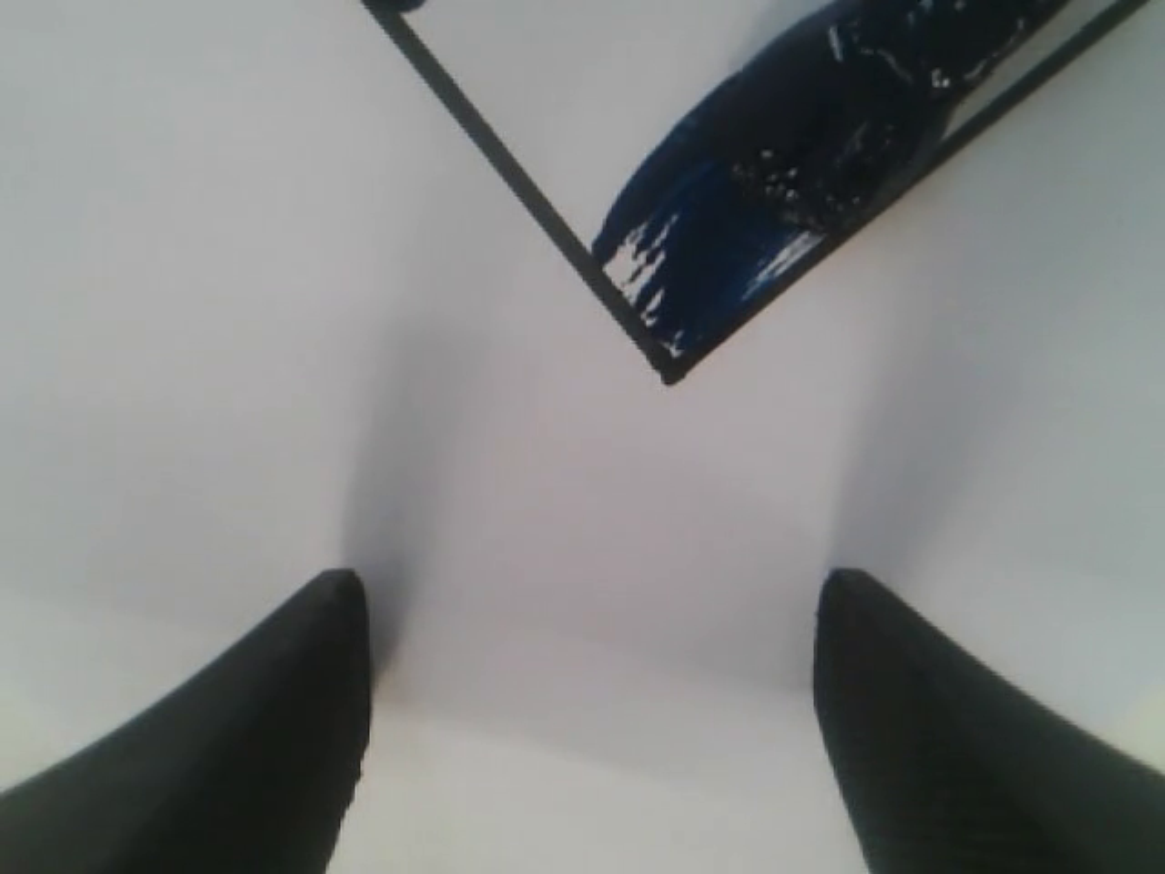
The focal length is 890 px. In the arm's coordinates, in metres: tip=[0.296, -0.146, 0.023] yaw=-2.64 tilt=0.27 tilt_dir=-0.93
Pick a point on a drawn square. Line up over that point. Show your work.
Drawn square: pixel (783, 182)
Going straight down, the gripper lands at: (593, 608)
Offset right in the image ≈ 0.025 m
Offset up in the image ≈ 0.059 m
Image right, in the arm's axes = (cos(yaw), sin(yaw)) = (cos(-2.64), sin(-2.64)) = (-0.877, -0.481)
Image up, in the arm's axes = (-sin(yaw), cos(yaw)) = (0.481, -0.877)
Move = offset right × image right + offset up × image up = 0.025 × (-0.877, -0.481) + 0.059 × (0.481, -0.877) = (0.006, -0.064) m
New position = tip + move = (0.296, -0.146) + (0.006, -0.064) = (0.302, -0.210) m
Length of the move = √(0.006² + (-0.064)²) = 0.064 m
Lined up to begin with (within 0.02 m)? 0.064 ≥ 0.02, so no
